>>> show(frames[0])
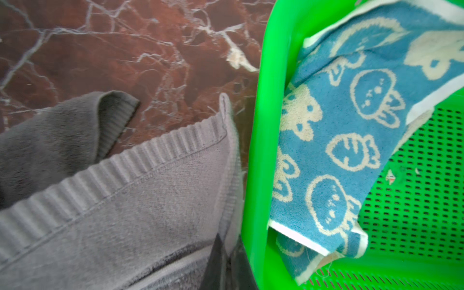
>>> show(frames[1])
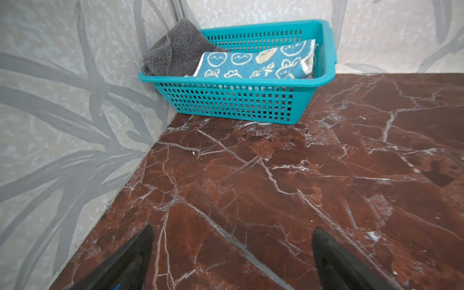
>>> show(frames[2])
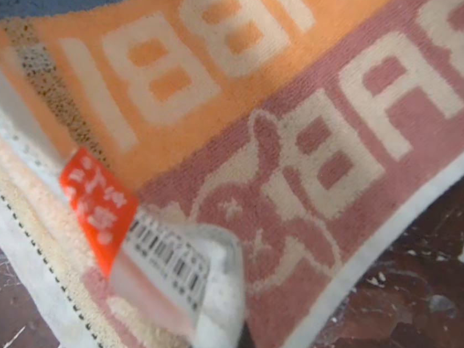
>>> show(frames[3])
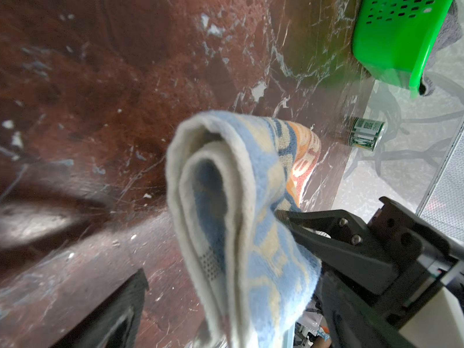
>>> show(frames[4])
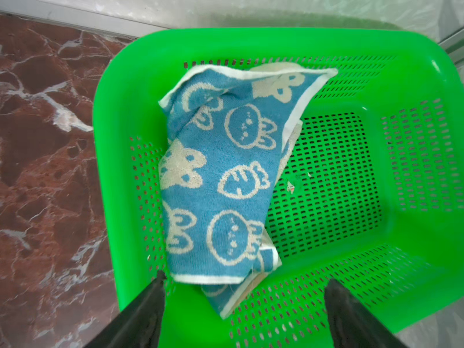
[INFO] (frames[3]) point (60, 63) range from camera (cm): 7.4
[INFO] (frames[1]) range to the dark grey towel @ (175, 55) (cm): 37.4
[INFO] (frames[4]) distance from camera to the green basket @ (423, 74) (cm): 22.3
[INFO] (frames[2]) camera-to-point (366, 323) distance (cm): 17.5
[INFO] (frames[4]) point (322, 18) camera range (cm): 25.4
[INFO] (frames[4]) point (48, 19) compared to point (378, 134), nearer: point (48, 19)
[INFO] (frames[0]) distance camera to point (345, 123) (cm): 14.3
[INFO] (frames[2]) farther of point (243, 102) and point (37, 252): point (37, 252)
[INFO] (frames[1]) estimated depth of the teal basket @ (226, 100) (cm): 30.8
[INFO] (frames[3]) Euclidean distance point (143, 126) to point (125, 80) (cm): 2.2
